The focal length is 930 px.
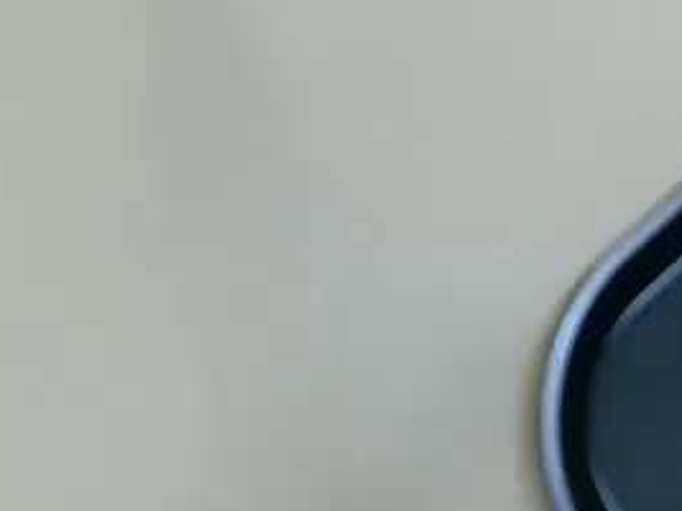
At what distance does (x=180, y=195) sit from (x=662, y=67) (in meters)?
0.143

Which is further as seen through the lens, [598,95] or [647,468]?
[598,95]

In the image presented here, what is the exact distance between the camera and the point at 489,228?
0.252m

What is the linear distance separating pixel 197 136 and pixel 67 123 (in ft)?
0.134

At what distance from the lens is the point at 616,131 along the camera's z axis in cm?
25.3

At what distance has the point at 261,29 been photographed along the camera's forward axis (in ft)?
0.880

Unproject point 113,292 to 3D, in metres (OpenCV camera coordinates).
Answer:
(-0.064, 0.010, 0.257)

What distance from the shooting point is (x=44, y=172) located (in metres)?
0.266

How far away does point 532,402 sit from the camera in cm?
24.2

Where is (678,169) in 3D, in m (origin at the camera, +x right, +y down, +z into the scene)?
(0.095, -0.024, 0.250)

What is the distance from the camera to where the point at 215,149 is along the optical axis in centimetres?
26.2

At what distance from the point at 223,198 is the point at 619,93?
0.116 metres

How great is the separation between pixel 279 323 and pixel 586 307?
0.082 m

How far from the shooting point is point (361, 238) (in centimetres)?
25.4

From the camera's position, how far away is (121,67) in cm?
27.0

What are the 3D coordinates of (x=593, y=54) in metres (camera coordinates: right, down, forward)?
(0.073, -0.057, 0.258)

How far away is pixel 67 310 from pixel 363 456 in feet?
0.304

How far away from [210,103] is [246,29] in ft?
0.082

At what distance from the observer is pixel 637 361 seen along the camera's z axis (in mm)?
239

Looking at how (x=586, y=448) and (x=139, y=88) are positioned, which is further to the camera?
(x=139, y=88)

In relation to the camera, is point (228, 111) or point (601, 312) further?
point (228, 111)
